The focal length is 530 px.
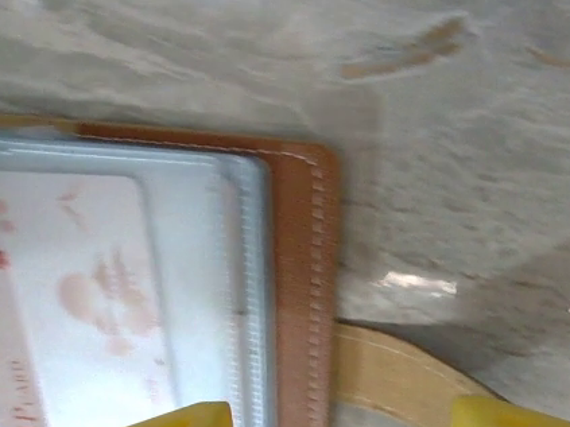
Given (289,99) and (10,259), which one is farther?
(10,259)

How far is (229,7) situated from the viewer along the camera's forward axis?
0.334 ft

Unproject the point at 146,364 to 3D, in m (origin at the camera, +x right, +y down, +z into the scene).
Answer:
(-0.032, 0.035, 0.125)

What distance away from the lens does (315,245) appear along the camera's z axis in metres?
0.107

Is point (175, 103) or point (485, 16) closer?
point (485, 16)

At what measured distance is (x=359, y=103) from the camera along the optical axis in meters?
0.100

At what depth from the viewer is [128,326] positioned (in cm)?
12.2

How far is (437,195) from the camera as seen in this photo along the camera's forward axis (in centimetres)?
10.1

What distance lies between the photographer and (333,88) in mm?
101

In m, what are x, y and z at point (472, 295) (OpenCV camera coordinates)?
(0.039, 0.017, 0.106)

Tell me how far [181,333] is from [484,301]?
66 mm

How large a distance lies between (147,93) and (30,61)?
2.8 cm

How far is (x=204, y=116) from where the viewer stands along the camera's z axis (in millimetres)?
111

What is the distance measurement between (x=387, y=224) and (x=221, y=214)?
33 millimetres

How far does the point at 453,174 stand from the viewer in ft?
0.324

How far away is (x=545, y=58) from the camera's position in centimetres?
8.7

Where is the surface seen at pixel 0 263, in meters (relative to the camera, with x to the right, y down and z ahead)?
(-0.064, 0.011, 0.126)

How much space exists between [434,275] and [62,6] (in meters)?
0.095

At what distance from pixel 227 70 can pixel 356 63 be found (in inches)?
1.03

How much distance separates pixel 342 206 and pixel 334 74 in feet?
0.086

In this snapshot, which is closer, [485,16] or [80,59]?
[485,16]
